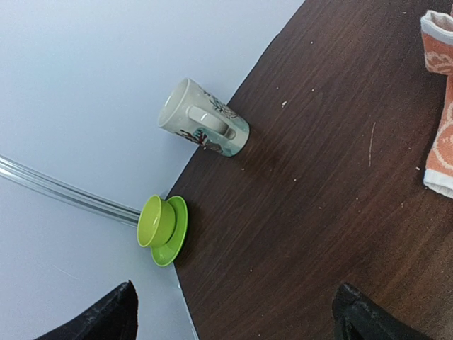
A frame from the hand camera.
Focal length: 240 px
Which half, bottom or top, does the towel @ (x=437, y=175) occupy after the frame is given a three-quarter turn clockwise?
top
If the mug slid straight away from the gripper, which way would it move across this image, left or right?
left
